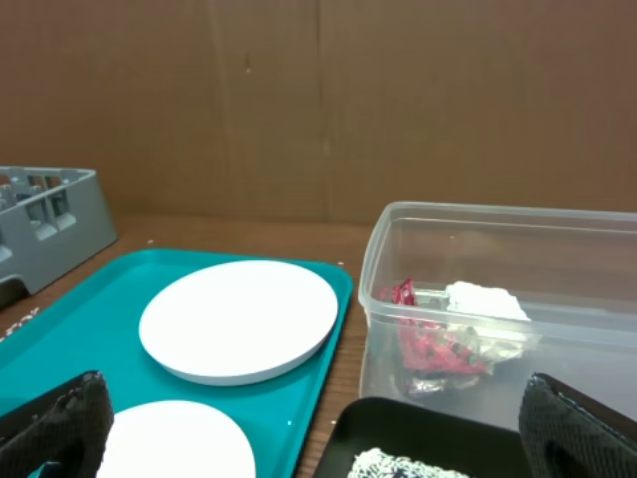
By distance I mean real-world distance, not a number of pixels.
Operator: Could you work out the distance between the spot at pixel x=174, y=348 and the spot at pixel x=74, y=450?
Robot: Straight line: 31.5 centimeters.
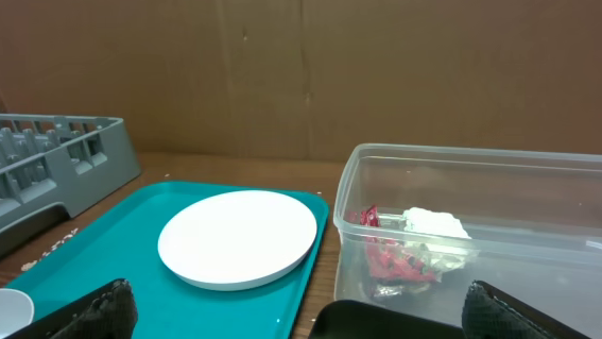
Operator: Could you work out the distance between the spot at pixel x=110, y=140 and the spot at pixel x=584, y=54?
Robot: Straight line: 71.4 centimeters.
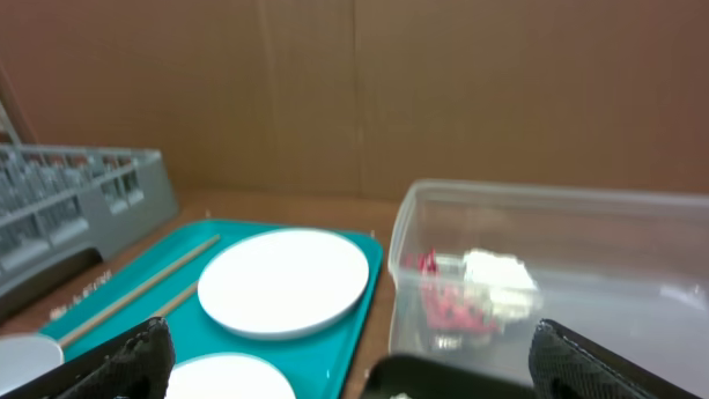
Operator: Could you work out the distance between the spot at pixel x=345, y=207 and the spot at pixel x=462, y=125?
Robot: Straight line: 22.2 centimeters.
